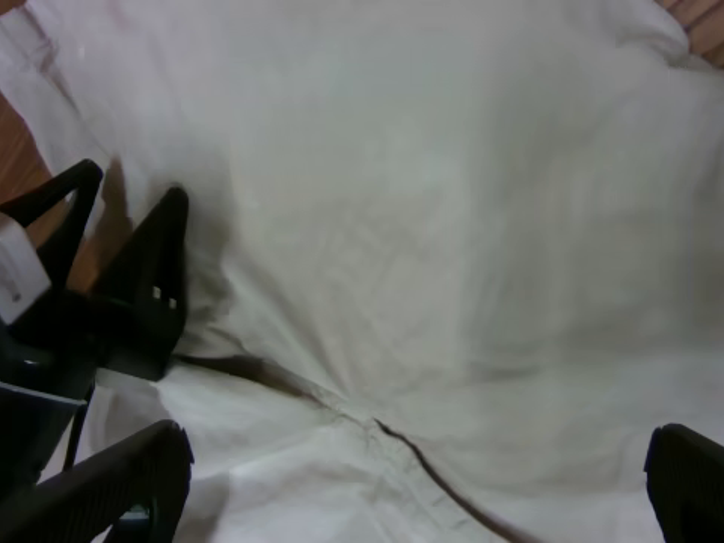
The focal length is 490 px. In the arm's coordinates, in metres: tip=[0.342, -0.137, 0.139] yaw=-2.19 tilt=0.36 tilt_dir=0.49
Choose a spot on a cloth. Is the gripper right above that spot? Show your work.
Cloth: at (513, 227)
Where the gripper would land: (519, 263)
Gap right in the picture ~ -0.004 m
Gap up in the picture ~ 0.018 m
Picture right, in the arm's axes = (cos(yaw), sin(yaw)) = (cos(-2.19), sin(-2.19)) = (-0.580, -0.814)
Picture up, in the arm's axes = (-sin(yaw), cos(yaw)) = (0.814, -0.580)
Move = gap right * picture right + gap up * picture up = -0.004 * (-0.580, -0.814) + 0.018 * (0.814, -0.580) = (0.017, -0.007) m
Goal = tip + move = (0.342, -0.137) + (0.017, -0.007) = (0.359, -0.144) m
Length of the move = sqrt(0.017**2 + (-0.007)**2) = 0.018 m
Lined up (within 0.02 m)? 0.018 < 0.02, so yes
